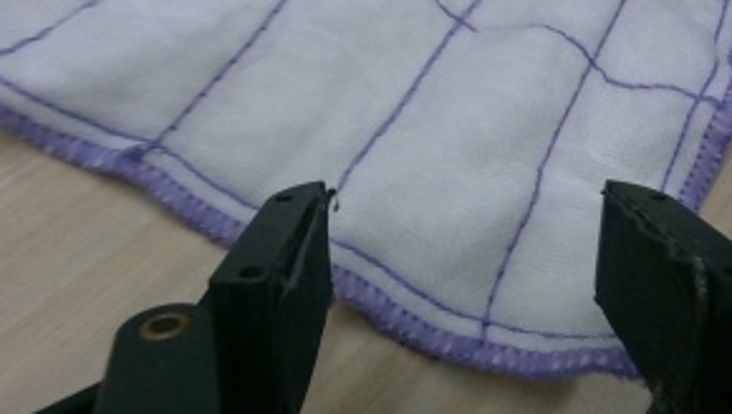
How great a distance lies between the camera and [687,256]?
0.224 feet

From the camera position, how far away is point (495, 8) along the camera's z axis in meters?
0.166

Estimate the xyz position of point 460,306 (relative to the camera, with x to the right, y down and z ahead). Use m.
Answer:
(0.021, 0.022, 0.120)

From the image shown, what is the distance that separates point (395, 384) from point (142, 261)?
2.34 inches

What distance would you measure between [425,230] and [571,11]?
0.095 metres

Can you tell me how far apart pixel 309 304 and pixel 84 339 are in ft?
0.186

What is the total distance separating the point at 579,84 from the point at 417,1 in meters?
0.055

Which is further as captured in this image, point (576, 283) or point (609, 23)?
point (609, 23)

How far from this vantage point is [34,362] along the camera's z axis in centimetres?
11.1

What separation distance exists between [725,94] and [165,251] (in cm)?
16.3

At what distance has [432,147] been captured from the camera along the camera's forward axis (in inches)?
5.50

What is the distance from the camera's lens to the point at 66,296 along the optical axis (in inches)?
4.62

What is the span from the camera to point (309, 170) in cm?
13.5

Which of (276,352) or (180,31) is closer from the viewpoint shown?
(276,352)

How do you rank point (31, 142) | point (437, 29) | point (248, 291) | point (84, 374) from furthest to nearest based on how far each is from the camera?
point (437, 29), point (31, 142), point (84, 374), point (248, 291)

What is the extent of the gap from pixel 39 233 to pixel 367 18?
10.0 cm

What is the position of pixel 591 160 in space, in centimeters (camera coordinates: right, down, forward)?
(6.1, -1.2, 14.1)

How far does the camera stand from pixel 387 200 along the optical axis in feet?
0.432

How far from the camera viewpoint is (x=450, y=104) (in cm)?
14.7

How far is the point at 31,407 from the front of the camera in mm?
107

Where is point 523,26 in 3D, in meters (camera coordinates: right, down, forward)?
(0.049, -0.056, 0.163)

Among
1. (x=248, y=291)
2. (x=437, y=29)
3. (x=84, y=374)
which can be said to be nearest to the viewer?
(x=248, y=291)
